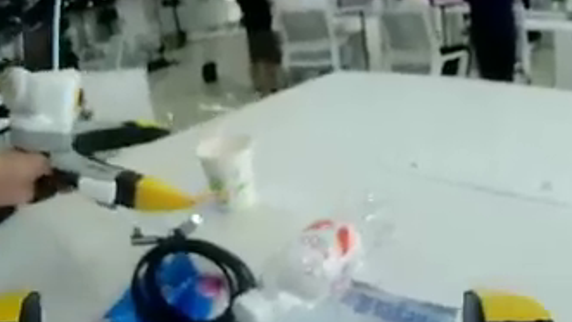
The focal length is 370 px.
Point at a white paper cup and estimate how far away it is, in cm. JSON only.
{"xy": [230, 156], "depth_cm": 42.7}
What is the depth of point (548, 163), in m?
0.41
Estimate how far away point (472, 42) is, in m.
2.25
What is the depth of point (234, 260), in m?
0.32
